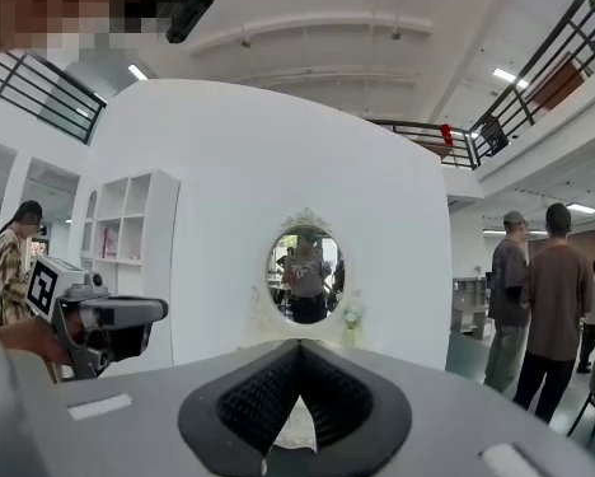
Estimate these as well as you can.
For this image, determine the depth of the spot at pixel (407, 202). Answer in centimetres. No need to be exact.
108 centimetres.

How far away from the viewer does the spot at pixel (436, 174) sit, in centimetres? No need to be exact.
108 centimetres.

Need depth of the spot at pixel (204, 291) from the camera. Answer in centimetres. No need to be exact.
119 centimetres.

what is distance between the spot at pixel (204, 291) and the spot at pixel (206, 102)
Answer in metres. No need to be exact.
1.62 metres.

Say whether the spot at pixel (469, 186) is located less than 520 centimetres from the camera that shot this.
Yes.

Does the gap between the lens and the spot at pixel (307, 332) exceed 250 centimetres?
No.

